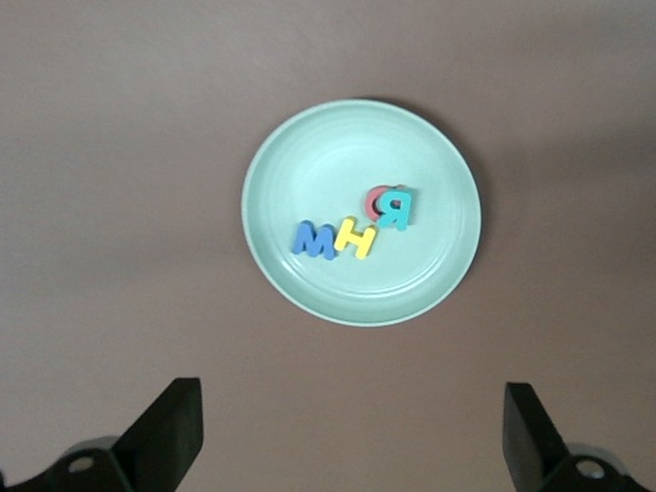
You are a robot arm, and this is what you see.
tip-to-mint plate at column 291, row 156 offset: Left by 0.070 metres, up by 0.087 metres, forward by 0.275 metres
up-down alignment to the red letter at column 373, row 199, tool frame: Up by 0.051 metres
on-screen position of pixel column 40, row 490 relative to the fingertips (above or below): Below
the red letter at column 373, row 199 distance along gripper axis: 0.277 metres
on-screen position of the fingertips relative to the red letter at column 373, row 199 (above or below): Below
